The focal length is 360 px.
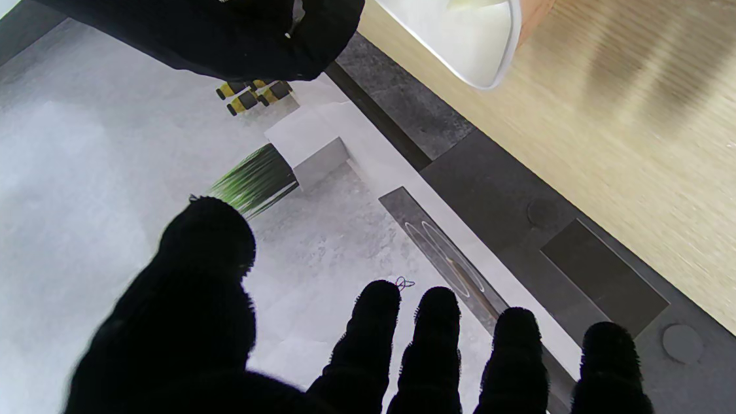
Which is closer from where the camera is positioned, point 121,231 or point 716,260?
point 716,260

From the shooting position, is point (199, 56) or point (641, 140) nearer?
point (199, 56)

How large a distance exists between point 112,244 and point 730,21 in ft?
2.188

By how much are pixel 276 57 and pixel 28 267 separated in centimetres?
61.4

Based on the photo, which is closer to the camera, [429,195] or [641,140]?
[641,140]

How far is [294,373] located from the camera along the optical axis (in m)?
0.423

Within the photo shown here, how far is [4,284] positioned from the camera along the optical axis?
1.828ft

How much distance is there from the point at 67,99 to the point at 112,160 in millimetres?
193

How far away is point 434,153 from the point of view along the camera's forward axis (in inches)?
18.63

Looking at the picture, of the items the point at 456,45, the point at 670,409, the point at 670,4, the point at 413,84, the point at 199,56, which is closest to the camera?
the point at 670,4

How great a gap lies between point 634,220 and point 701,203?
0.331 ft

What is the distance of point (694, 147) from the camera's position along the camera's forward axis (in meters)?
0.194

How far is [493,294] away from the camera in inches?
15.76

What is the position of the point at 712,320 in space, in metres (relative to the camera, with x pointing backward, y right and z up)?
(-0.341, 0.357, -0.117)

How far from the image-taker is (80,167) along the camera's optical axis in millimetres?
606

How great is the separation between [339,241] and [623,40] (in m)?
0.357

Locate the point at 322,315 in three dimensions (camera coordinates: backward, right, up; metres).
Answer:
(-0.439, -0.054, -0.134)

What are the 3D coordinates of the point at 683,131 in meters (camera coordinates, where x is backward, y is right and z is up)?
(-0.193, 0.180, 0.043)

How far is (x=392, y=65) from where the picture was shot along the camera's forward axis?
53.3 centimetres

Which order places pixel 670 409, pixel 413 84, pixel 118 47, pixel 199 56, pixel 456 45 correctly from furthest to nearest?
pixel 118 47 → pixel 413 84 → pixel 670 409 → pixel 456 45 → pixel 199 56

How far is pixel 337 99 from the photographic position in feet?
1.753

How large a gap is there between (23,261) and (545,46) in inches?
29.36

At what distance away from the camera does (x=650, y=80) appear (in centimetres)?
18.5
